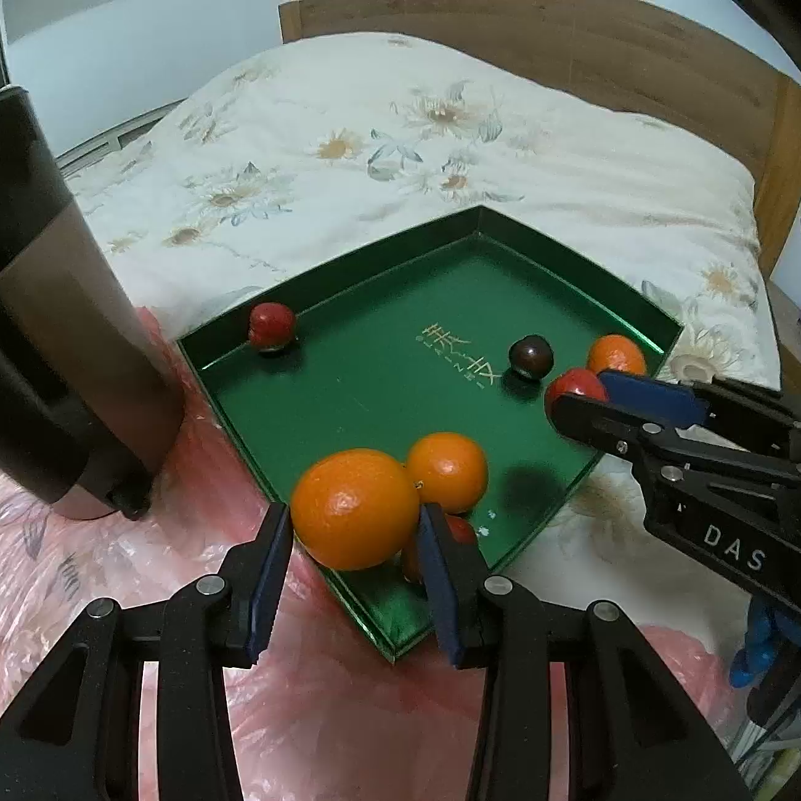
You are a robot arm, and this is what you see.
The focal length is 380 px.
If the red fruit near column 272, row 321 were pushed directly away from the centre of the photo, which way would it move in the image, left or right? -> Left.
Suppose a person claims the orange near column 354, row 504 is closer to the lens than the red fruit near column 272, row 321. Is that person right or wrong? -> Right.
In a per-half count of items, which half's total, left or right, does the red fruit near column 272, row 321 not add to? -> Right.
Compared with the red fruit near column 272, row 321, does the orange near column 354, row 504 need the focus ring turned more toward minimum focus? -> Yes.
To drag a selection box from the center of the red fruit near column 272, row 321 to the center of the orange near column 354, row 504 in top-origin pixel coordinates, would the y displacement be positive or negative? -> Positive.
